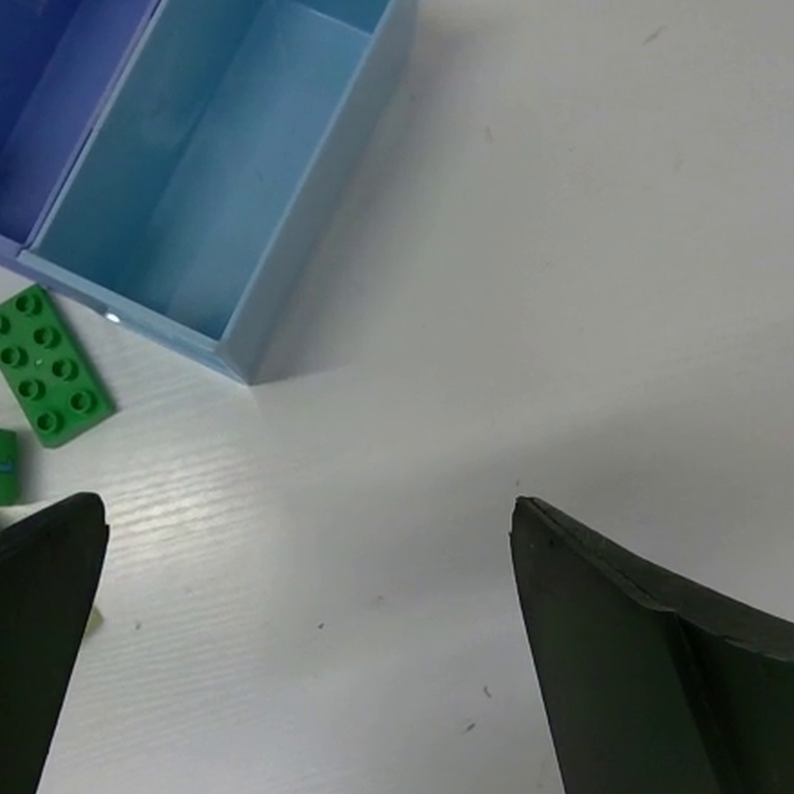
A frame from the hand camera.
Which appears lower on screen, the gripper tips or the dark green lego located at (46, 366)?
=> the gripper tips
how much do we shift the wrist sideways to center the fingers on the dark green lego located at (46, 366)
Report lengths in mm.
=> 115 left
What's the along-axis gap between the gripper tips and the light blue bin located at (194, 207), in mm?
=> 187
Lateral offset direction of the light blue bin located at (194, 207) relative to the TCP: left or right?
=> left
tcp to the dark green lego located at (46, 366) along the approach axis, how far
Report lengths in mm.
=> 127
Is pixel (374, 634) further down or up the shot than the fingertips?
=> down
